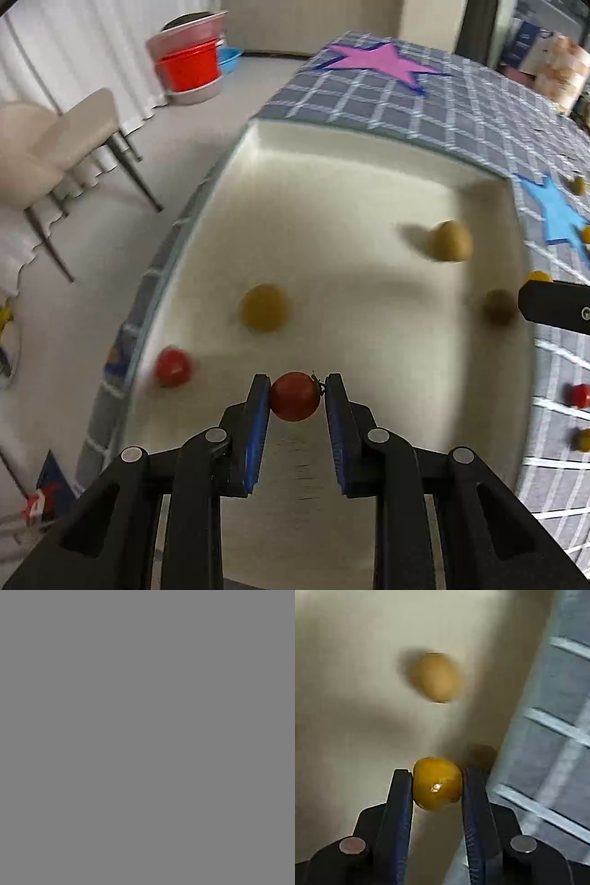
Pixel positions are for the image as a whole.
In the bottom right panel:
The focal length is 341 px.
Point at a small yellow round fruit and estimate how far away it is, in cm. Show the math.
Pixel: (436, 783)
Edges: (437, 757), (438, 809)
Span in pixels = sqrt((438 - 437)^2 + (809 - 757)^2) = 52 px
Physical span ≈ 1.8 cm
Distance = focal length * physical span / span in pixels = 341 * 1.8 / 52 = 11.8 cm
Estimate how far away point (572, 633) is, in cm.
17.7
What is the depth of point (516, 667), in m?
0.183
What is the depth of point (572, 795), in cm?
15.7
